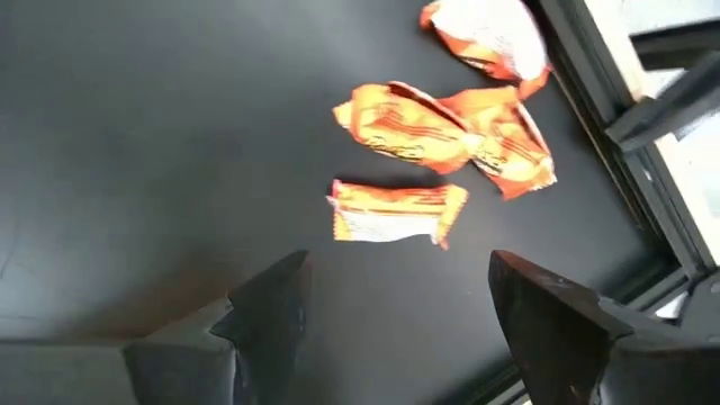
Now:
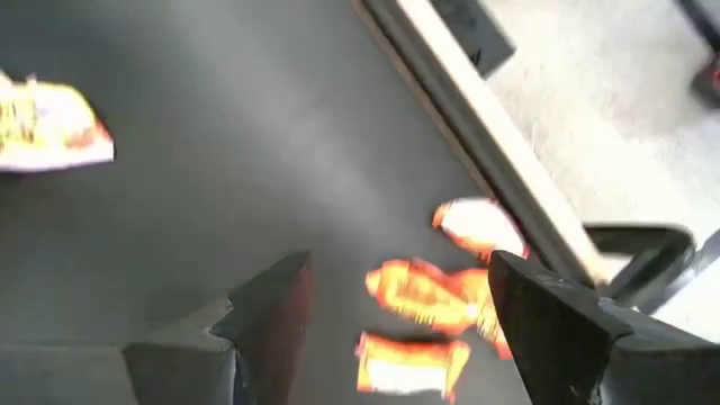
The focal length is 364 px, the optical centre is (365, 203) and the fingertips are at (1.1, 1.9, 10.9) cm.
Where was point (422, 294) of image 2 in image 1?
[407, 125]
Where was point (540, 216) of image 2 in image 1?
[573, 4]
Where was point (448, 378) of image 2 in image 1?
[440, 224]
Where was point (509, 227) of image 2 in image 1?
[527, 20]
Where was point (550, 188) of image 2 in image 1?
out of view
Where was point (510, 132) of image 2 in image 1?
out of view
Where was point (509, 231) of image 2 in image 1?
[527, 27]
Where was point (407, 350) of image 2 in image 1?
[390, 196]
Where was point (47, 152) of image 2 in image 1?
out of view
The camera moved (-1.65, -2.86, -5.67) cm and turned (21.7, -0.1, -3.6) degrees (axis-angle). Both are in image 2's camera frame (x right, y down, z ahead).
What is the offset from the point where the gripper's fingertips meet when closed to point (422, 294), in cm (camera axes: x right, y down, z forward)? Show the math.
In image 1: (407, 125)
Lens distortion: small
Without the rotation = (407, 125) rotated by (-21.7, 0.1, 3.6) degrees = (408, 267)
Disparity in y = 267 - 294 = -27 px
Pixels from centre = 267 - 203 = 64 px
Depth = (focal length * move down - pixels from centre * move ahead) / disparity = (364 * (-2.86) - 64 * (-5.67)) / (-27) = (-1041.04 - (-362.88)) / (-27) = -678.16 / (-27) = 25.1 cm
Right of the camera = (x - centre x) * depth / focal length = (422 - 365) * 25.1 / 364 = 3.9 cm
Down from the camera = (y - centre y) * depth / focal length = (294 - 203) * 25.1 / 364 = 6.3 cm
From the fingertips = (right, down, depth) - fingertips = (3.9, 6.3, 25.1) - (1.1, 1.9, 10.9) = (2.8, 4.4, 14.2) cm
Is that point where the fingertips would close? no
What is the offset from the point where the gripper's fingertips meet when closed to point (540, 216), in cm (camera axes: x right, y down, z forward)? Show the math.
In image 1: (573, 4)
Lens distortion: small
Without the rotation = (573, 4) rotated by (-21.7, 0.1, 3.6) degrees = (557, 170)
Disparity in y = 170 - 216 = -46 px
Pixels from centre = 170 - 203 = -33 px
Depth = (focal length * move down - pixels from centre * move ahead) / disparity = (364 * (-2.86) - (-33) * (-5.67)) / (-46) = (-1041.04 - 187.11) / (-46) = -1228.15 / (-46) = 26.7 cm
Right of the camera = (x - centre x) * depth / focal length = (540 - 365) * 26.7 / 364 = 12.8 cm
Down from the camera = (y - centre y) * depth / focal length = (216 - 203) * 26.7 / 364 = 1.0 cm
From the fingertips = (right, down, depth) - fingertips = (12.8, 1.0, 26.7) - (1.1, 1.9, 10.9) = (11.7, -0.9, 15.8) cm
Is that point where the fingertips would close? no
